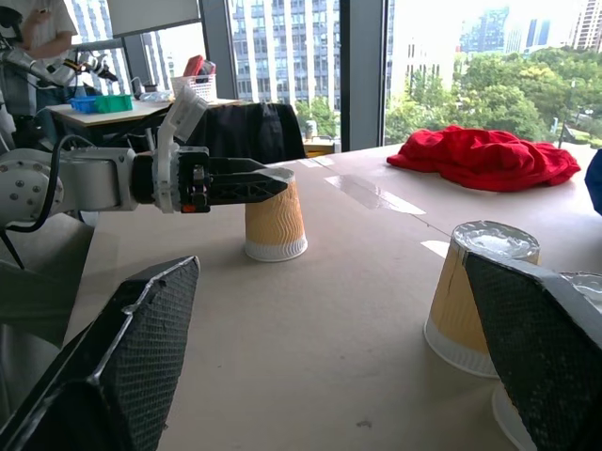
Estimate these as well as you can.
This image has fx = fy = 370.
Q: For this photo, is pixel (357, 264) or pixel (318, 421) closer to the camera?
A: Pixel (318, 421)
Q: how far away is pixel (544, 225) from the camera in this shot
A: Approx. 43.1 cm
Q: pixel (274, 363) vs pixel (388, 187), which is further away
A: Pixel (388, 187)
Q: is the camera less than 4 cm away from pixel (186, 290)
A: No
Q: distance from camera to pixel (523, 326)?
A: Approx. 7.5 cm
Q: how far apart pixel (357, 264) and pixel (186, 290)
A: Approx. 29.5 cm
